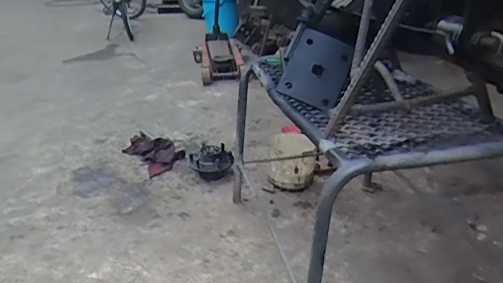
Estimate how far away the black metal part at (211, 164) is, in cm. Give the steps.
Edges: (188, 159), (234, 159)
True size ≈ 15.6 cm
Size in the image = 234 − 188 = 46 px
Focal length ≈ 460 px
Distance from the camera = focal length × true size ÷ size in the image = 460 × 15.6 ÷ 46 = 156.0 cm
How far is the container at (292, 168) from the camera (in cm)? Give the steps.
Edges: (291, 132), (291, 190)
True size ≈ 19.2 cm
Size in the image = 190 − 132 = 58 px
Distance from the camera = focal length × true size ÷ size in the image = 460 × 19.2 ÷ 58 = 152.3 cm
